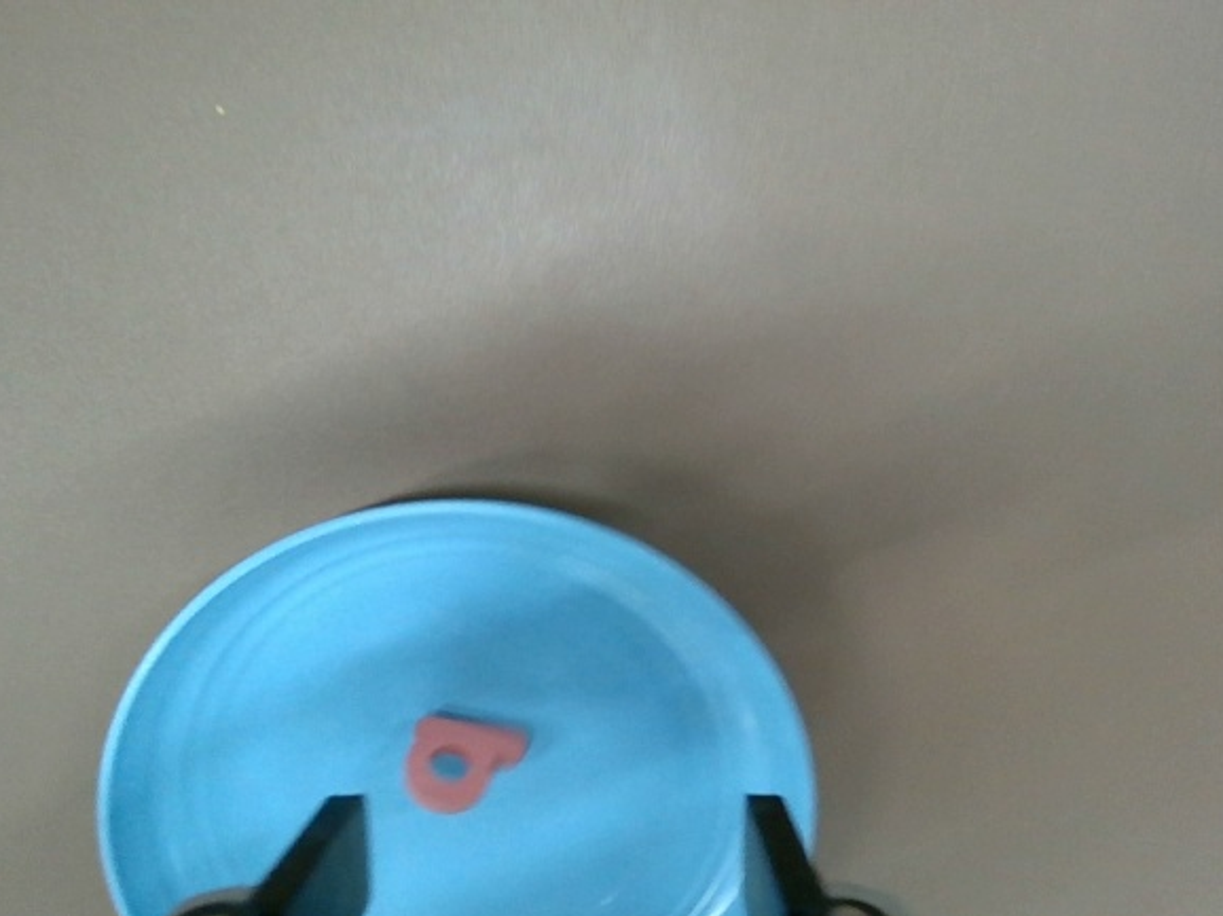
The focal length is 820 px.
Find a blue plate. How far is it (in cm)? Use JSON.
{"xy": [580, 889], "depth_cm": 25.6}
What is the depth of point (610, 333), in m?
0.221
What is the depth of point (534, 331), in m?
0.219
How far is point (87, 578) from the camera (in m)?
0.228
